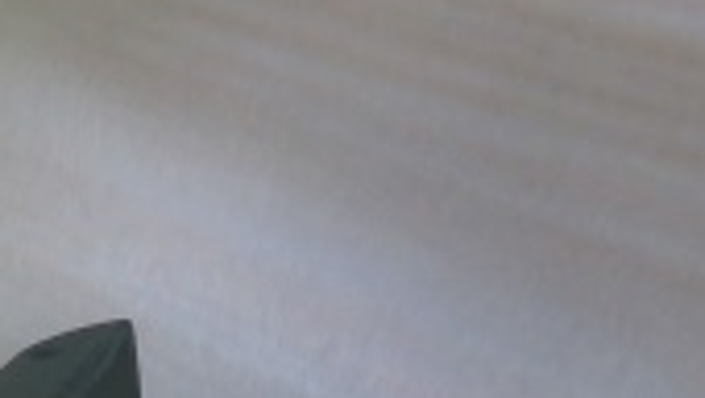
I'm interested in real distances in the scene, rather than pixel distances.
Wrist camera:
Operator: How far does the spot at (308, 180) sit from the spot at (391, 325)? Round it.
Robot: About 1 inch, straight-line.
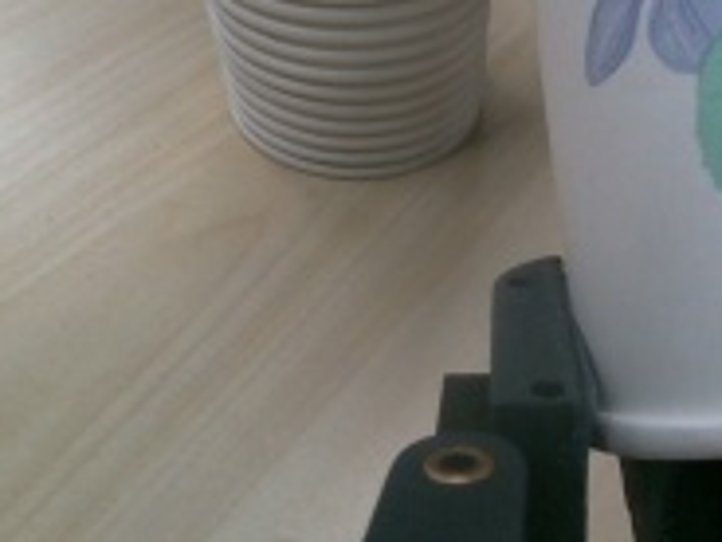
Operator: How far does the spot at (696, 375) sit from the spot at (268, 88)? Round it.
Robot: About 6 inches, straight-line.
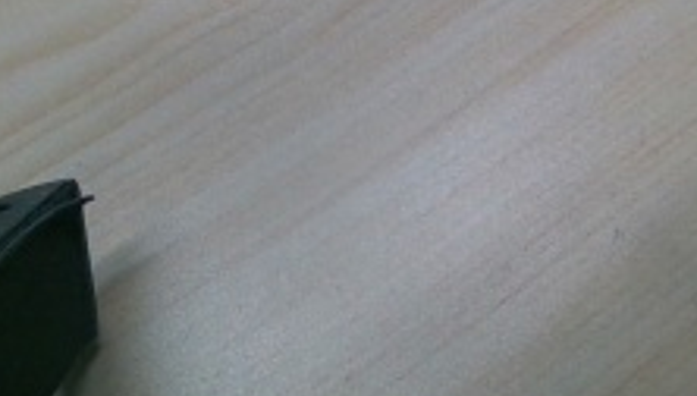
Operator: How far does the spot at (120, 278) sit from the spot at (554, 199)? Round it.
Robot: About 3 inches, straight-line.
